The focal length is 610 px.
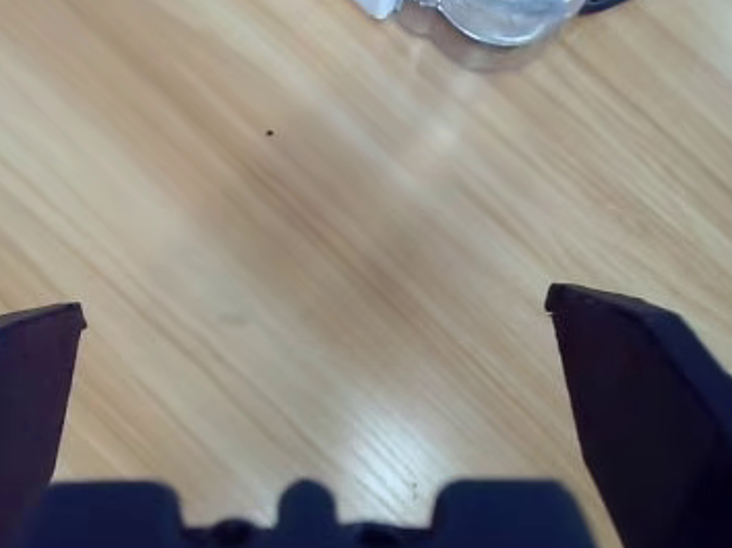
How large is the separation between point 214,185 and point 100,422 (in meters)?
0.13

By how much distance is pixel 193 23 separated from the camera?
12.13 inches

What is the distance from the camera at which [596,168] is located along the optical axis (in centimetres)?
31.1

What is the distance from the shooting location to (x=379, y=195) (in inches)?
11.89

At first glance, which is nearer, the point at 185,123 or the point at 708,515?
the point at 708,515

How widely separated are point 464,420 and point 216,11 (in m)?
0.23

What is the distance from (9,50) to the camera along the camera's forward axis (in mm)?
300

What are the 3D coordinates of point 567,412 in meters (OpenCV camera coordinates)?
(0.094, 0.065, 0.293)

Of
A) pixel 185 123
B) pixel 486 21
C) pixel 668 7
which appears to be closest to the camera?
pixel 486 21

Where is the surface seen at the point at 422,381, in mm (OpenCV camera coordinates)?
(27, 51, 291)

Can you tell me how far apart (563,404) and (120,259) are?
222 millimetres

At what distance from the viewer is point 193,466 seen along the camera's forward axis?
0.28 m

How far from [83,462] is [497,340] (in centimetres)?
20.6

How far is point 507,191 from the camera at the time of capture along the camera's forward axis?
1.005 feet

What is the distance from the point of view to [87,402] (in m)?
0.28

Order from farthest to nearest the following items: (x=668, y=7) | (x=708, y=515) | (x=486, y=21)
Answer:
(x=668, y=7), (x=486, y=21), (x=708, y=515)

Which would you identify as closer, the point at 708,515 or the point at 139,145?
the point at 708,515

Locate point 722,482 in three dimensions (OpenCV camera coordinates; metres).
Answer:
(0.045, 0.026, 0.079)

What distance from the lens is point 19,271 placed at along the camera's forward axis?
0.29m

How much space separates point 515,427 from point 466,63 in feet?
0.57

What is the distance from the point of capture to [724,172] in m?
0.31

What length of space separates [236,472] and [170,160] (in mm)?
154

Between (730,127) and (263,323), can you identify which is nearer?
(263,323)
